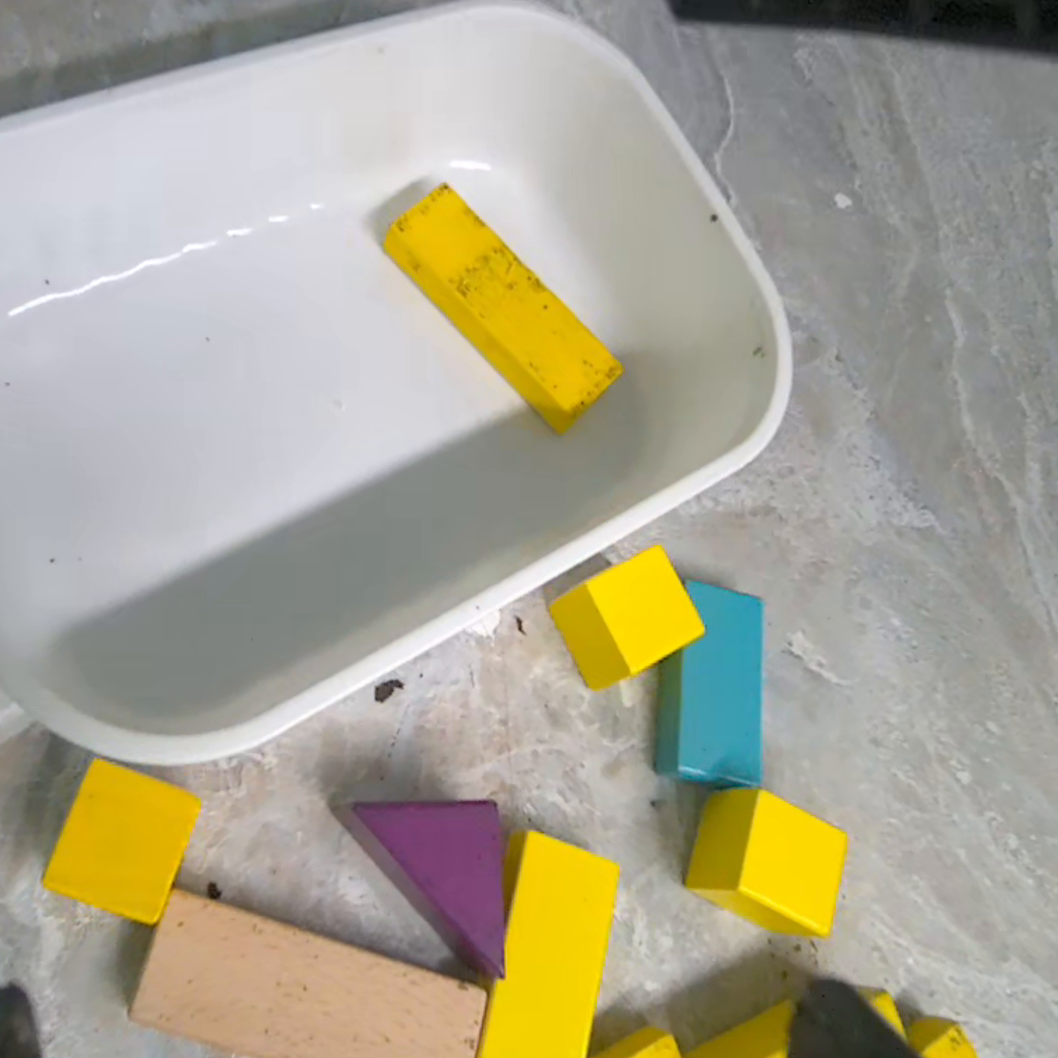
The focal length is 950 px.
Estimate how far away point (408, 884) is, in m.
0.25
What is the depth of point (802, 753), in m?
0.32
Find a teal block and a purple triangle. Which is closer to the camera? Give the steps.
Teal block: pixel (707, 680), depth ~ 29.9 cm
Purple triangle: pixel (436, 843), depth ~ 24.9 cm
Depths: 24.9 < 29.9
Closer: purple triangle
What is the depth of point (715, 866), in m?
0.28
